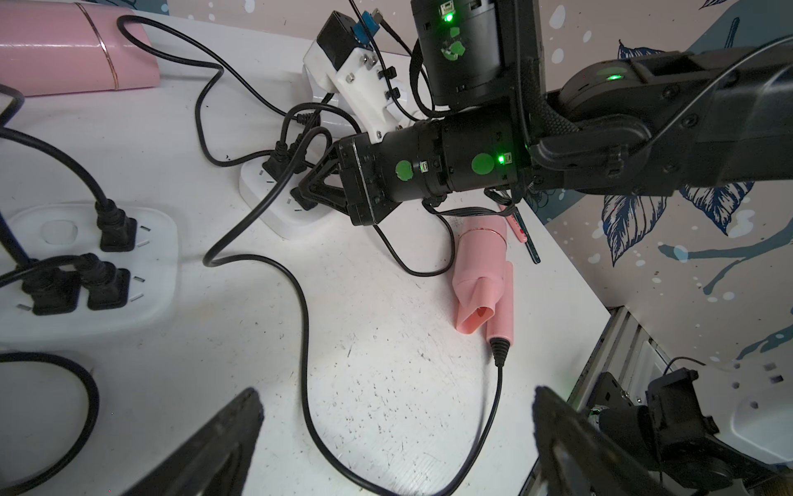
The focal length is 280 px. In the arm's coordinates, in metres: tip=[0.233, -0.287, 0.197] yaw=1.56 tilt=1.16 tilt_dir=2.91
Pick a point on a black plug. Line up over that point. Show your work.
Black plug: at (117, 226)
Where the gripper would land: (291, 436)
Offset right in the picture: about -0.154 m
Offset up in the picture: about 0.108 m
Picture right, in the arm's axes = (cos(yaw), sin(yaw)) = (cos(1.56), sin(1.56)) = (0.011, 1.000)
Picture up, in the arm's axes = (-sin(yaw), cos(yaw)) = (-1.000, 0.011)
Move = offset right * picture right + offset up * picture up = -0.154 * (0.011, 1.000) + 0.108 * (-1.000, 0.011) = (-0.110, -0.153) m
Target = tip + move = (0.233, -0.287) + (-0.110, -0.153) = (0.123, -0.440) m
Length of the move = sqrt((-0.110)^2 + (-0.153)^2) = 0.188 m
Already lined up (within 0.02 m)? 0.188 >= 0.02, so no
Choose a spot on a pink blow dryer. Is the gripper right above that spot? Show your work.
Pink blow dryer: at (483, 269)
Where the gripper would land: (291, 436)
Offset right in the picture: about 0.181 m
Offset up in the picture: about 0.161 m
Picture right, in the arm's axes = (cos(yaw), sin(yaw)) = (cos(1.56), sin(1.56)) = (0.011, 1.000)
Picture up, in the arm's axes = (-sin(yaw), cos(yaw)) = (-1.000, 0.011)
Move = offset right * picture right + offset up * picture up = 0.181 * (0.011, 1.000) + 0.161 * (-1.000, 0.011) = (-0.159, 0.183) m
Target = tip + move = (0.233, -0.287) + (-0.159, 0.183) = (0.074, -0.104) m
Length of the move = sqrt((-0.159)^2 + 0.183^2) = 0.242 m
Lined up (within 0.02 m)? 0.242 >= 0.02, so no
